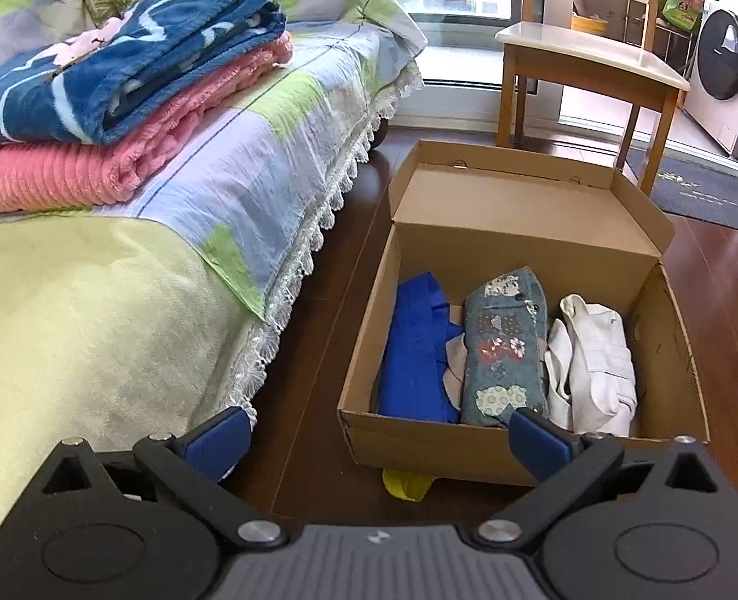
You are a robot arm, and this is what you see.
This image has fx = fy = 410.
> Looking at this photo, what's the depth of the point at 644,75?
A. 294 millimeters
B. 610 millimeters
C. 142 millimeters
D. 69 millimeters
B.
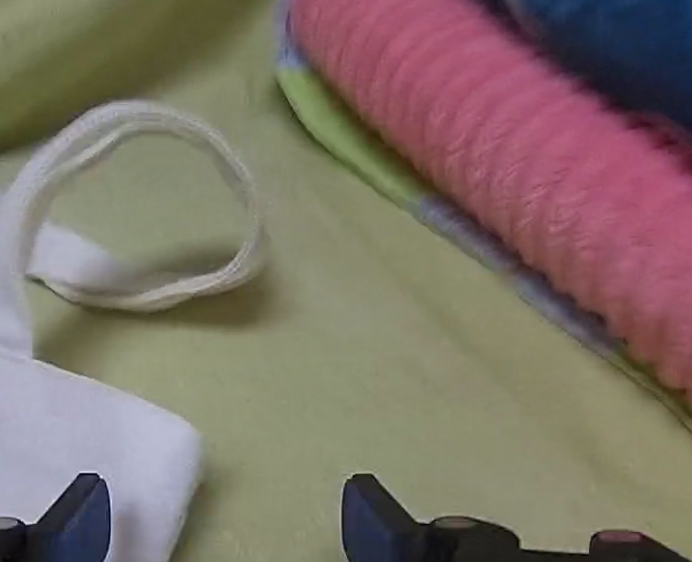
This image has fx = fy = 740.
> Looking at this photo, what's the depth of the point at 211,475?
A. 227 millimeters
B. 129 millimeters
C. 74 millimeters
A.
